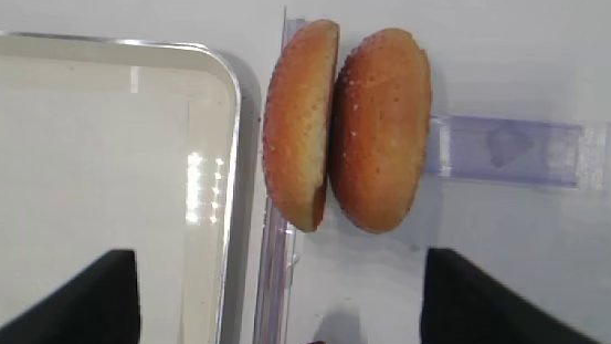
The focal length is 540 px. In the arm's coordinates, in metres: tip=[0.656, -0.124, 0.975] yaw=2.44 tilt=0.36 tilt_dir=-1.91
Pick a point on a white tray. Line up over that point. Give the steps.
White tray: at (73, 148)
Spot straight below the gripper: (309, 223)
Gap right in the picture ≈ -0.145 m
Gap up in the picture ≈ 0.031 m
Picture right, in the arm's axes = (cos(yaw), sin(yaw)) = (cos(2.44), sin(2.44)) = (-0.764, 0.645)
Picture up, in the arm's axes = (-sin(yaw), cos(yaw)) = (-0.645, -0.764)
Move = gap right × picture right + gap up × picture up = -0.145 × (-0.764, 0.645) + 0.031 × (-0.645, -0.764) = (0.091, -0.117) m
Target = tip + move = (0.656, -0.124) + (0.091, -0.117) = (0.747, -0.241) m
Distance to move = √(0.091² + (-0.117)²) = 0.148 m
Already lined up (within 0.02 m)? 0.148 ≥ 0.02, so no
